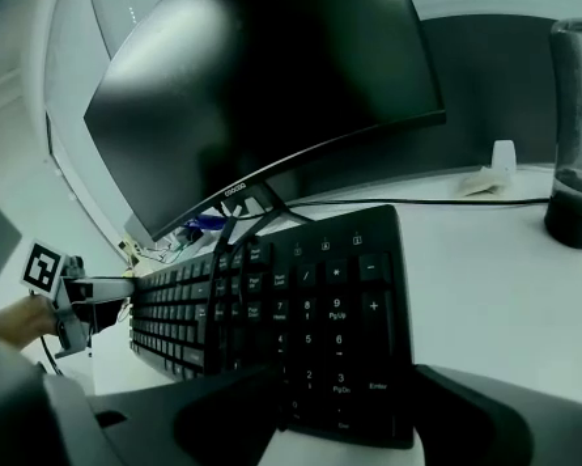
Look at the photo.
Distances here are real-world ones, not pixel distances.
distance between the spot at <343, 199> and the spot at <513, 334> ... 0.327 meters.
Distance (the spot at <444, 144>, the spot at <436, 208>) ... 0.130 meters.
the spot at <491, 134> to the spot at <211, 231> straight line ... 0.689 meters.
